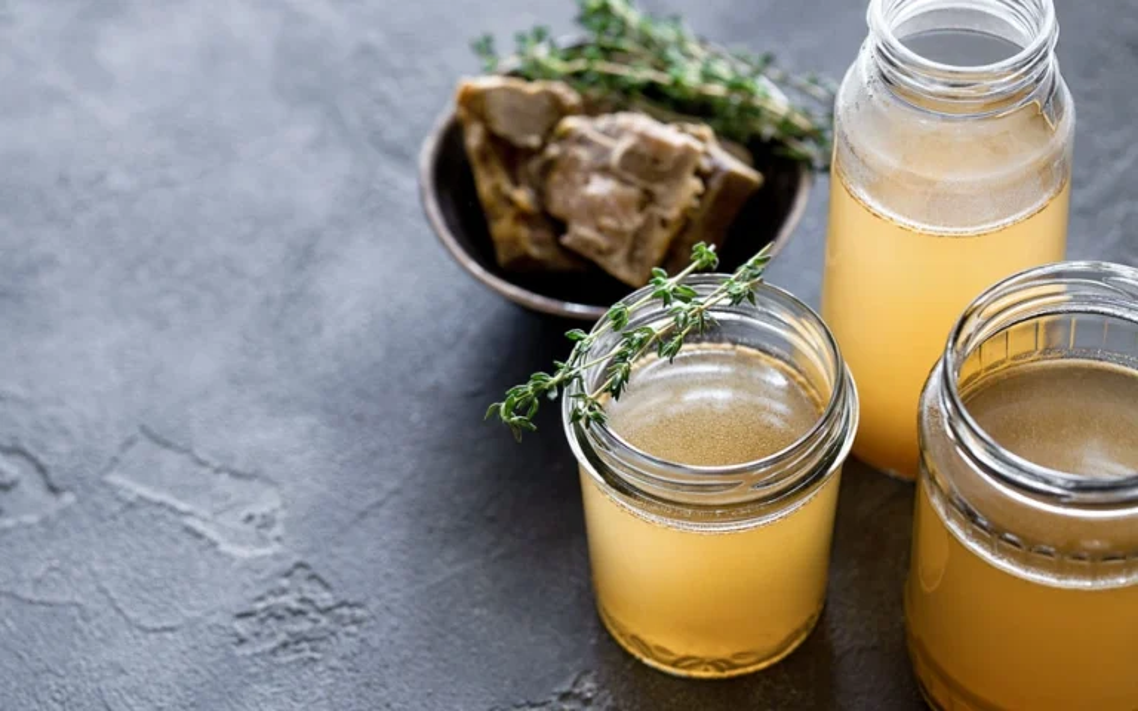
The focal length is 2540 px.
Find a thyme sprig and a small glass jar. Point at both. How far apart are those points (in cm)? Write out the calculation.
Thyme sprig: pixel (629, 342), depth: about 71.6 cm
Small glass jar: pixel (719, 519), depth: about 71.8 cm
Difference across the image: about 5.6 cm
Depth difference = 71.8 - 71.6 = 0.2 cm
Total distance = sqrt(difference across the image^2 + depth difference^2) = sqrt(5.6^2 + 0.2^2) = 5.6 cm
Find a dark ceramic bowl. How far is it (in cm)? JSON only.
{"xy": [589, 285], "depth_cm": 85.3}
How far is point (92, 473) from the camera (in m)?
0.851
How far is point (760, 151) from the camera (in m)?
0.865
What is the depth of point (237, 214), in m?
0.916
